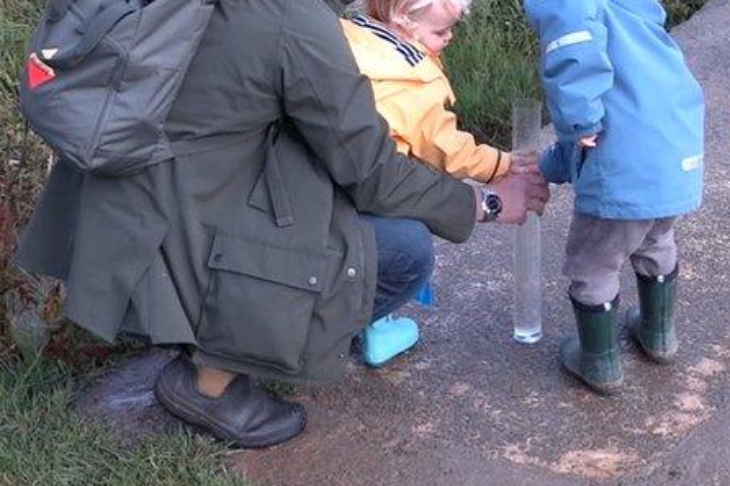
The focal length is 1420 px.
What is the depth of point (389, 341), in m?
3.49
